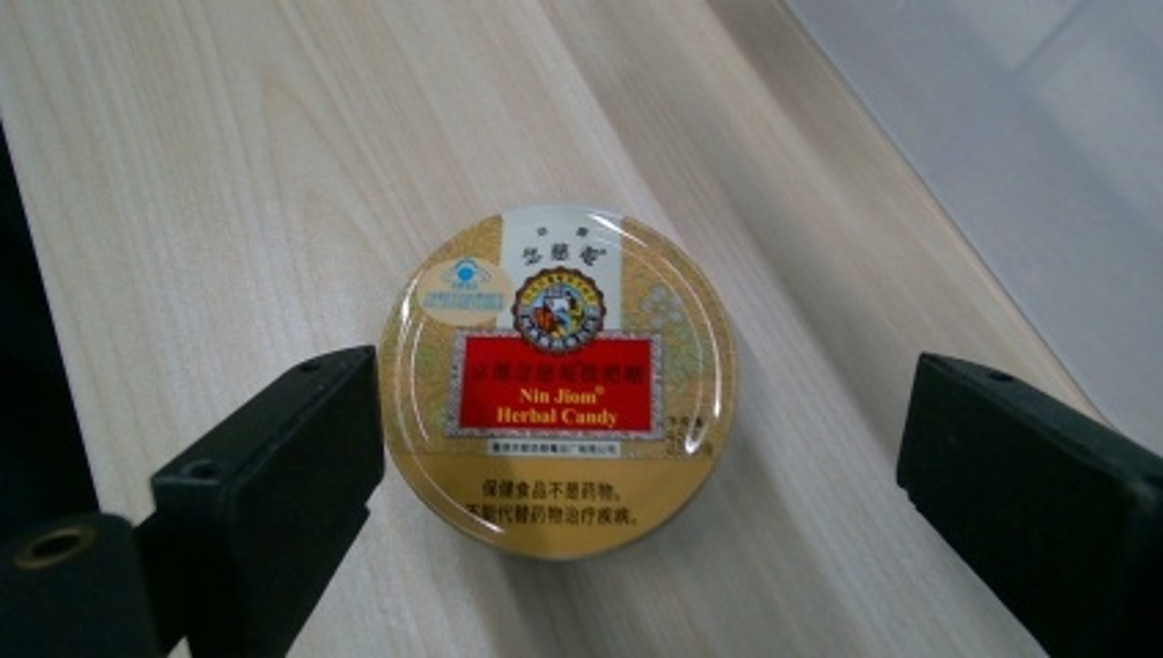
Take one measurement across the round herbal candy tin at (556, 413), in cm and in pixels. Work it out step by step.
Actual span ≈ 6.9 cm
Edge pixels: (556, 206), (556, 557)
Span in pixels = 557 − 206 = 351 px
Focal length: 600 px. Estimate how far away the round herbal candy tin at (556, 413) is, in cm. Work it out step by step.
Depth = focal length × actual span ÷ span in pixels = 600 × 6.9 ÷ 351 = 11.8 cm
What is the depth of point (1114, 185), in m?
0.150
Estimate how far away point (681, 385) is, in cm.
11.3
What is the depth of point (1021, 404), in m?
0.071
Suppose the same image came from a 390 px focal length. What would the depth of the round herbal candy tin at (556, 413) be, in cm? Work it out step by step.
Depth = focal length × actual span ÷ span in pixels = 390 × 6.9 ÷ 351 = 7.7 cm
